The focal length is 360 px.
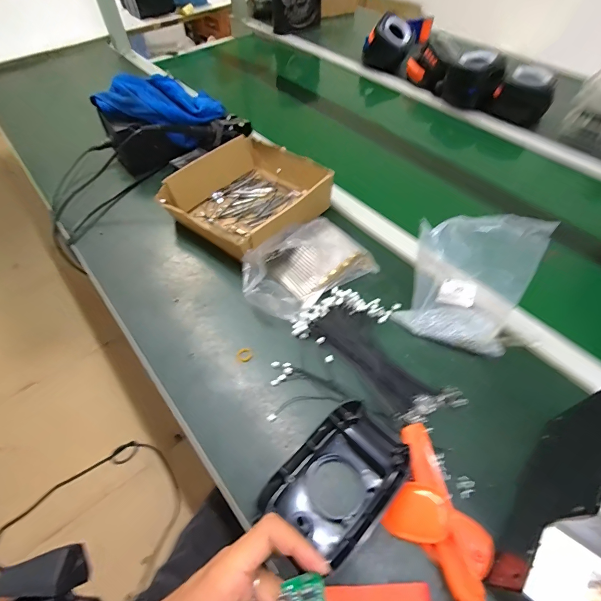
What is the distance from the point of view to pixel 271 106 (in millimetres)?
1313

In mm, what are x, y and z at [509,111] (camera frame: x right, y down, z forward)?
(476, -430, 814)

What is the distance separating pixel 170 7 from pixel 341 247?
1.337 meters

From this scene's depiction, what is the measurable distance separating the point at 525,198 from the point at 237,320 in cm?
85.2

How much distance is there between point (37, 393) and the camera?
1.232 metres

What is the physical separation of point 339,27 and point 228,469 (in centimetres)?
156.5

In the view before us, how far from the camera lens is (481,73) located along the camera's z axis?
0.816 meters

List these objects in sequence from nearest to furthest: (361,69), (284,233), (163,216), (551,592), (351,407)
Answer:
(551,592) < (351,407) < (284,233) < (163,216) < (361,69)

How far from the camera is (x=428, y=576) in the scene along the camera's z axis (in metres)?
0.324

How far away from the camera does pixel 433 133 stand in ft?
3.144

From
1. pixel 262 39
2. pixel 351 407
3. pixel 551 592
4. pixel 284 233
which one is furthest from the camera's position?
pixel 262 39

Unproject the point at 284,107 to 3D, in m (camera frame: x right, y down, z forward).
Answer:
(-0.059, -0.715, 1.323)

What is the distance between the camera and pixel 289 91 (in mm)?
1287

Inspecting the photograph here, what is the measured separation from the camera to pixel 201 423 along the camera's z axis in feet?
1.391

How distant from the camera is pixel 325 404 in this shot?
427 mm

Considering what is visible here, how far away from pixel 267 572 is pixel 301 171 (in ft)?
1.885

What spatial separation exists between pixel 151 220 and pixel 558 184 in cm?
92.9

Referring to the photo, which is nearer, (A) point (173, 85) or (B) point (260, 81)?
(A) point (173, 85)

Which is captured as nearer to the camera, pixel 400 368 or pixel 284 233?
pixel 400 368

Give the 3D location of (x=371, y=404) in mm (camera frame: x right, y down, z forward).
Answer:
(84, 124, 425)

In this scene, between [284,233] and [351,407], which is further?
[284,233]

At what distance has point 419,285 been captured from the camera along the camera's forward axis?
43.8 cm

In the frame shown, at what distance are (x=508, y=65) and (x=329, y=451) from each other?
91.4cm
